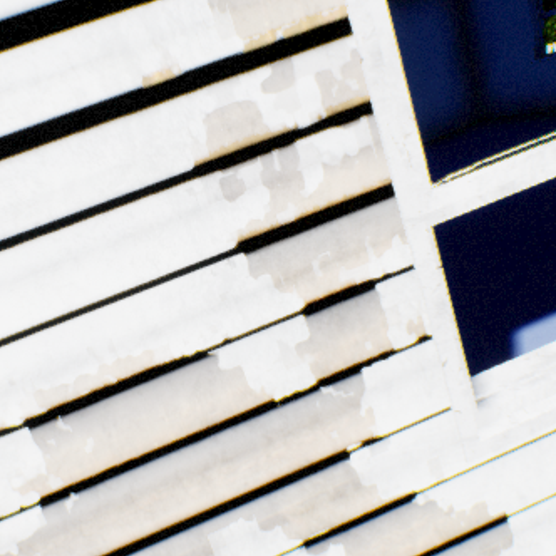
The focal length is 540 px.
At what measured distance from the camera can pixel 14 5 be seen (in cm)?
113

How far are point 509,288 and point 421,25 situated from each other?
9.13 m

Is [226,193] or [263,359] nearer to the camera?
[226,193]

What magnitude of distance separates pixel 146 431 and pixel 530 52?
12.2m

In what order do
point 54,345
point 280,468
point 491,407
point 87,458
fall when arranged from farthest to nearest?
point 491,407 > point 280,468 > point 87,458 > point 54,345

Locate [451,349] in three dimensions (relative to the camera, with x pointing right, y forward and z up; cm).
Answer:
(49, 171, -21)

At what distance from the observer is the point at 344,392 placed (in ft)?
5.37

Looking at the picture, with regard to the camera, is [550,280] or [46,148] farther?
[550,280]

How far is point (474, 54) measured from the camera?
12639 millimetres

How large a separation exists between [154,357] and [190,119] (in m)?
0.63

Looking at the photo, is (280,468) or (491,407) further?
(491,407)

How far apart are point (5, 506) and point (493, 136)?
11.6 meters

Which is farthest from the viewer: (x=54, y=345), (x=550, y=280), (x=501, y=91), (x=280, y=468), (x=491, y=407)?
(x=501, y=91)

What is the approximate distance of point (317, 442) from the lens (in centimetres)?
165

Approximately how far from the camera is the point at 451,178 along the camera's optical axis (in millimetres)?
9237

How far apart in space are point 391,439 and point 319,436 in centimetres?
23

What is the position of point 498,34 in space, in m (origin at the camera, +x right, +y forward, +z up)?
(4.42, 11.83, 5.07)

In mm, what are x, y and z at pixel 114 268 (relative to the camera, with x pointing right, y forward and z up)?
(-427, 1336, 25)

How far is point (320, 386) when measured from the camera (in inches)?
63.3

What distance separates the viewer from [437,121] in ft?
42.0

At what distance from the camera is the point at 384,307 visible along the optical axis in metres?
1.62

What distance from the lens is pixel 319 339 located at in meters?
1.57

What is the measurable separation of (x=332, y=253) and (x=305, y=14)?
63 cm
